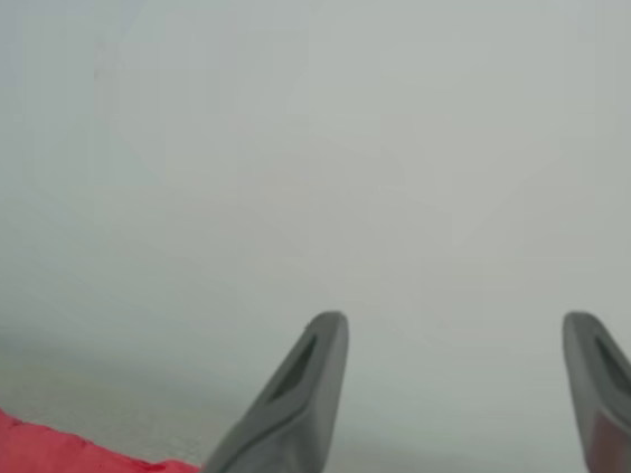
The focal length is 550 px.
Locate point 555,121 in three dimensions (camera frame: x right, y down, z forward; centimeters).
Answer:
(18.9, -9.4, 41.3)

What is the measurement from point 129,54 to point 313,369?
53.5cm

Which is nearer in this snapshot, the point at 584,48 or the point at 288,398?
the point at 288,398

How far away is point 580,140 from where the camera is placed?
0.409 m

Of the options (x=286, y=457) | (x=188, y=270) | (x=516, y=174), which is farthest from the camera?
(x=188, y=270)

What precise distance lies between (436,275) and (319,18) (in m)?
0.239

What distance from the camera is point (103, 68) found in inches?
22.96

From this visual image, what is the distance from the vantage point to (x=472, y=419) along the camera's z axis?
0.532m

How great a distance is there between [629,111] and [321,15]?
0.259 meters

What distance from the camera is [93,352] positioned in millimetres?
724

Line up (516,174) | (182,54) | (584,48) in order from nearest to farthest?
(584,48) < (516,174) < (182,54)

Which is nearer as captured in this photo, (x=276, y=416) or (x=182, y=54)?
(x=276, y=416)

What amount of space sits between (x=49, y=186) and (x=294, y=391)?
2.102ft

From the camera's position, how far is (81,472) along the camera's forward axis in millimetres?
427

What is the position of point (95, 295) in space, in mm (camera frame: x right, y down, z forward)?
(-245, 70, 689)

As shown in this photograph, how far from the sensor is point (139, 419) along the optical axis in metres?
0.489

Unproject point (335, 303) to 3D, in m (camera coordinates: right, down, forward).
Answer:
(0.020, 0.067, 0.555)

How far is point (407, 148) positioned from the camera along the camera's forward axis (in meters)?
0.474

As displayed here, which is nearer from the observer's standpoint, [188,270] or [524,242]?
[524,242]

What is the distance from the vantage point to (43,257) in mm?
703

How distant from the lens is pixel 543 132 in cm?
42.0

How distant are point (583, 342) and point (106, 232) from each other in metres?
0.621

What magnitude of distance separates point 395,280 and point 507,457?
228 mm
